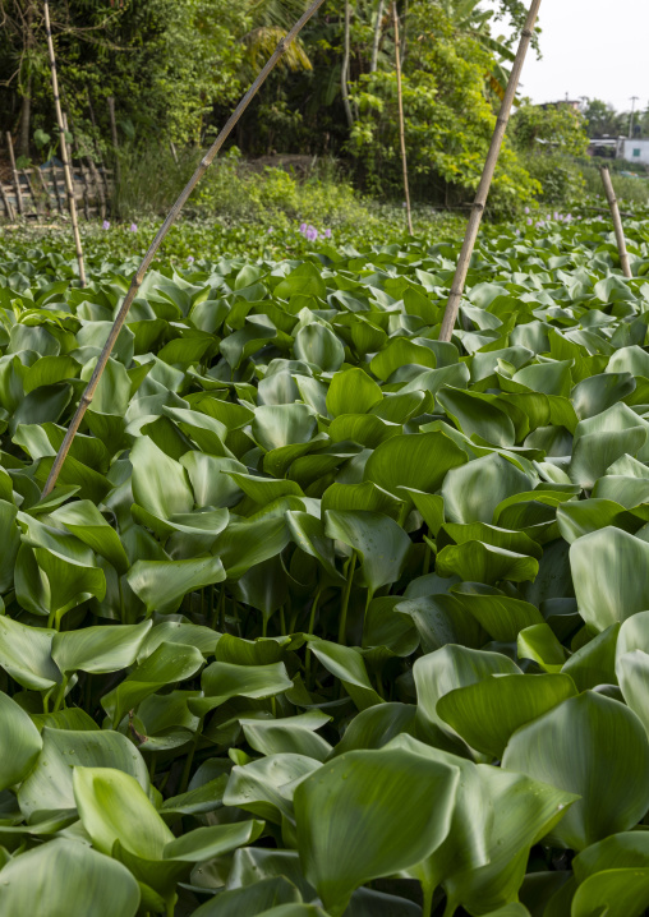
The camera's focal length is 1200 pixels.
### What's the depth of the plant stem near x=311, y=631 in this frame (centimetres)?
Its depth is about 165.6 centimetres.

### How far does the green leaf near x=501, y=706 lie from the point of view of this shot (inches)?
Depth: 55.4 inches.

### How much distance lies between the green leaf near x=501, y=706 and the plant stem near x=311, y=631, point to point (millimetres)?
roughly 340 millimetres

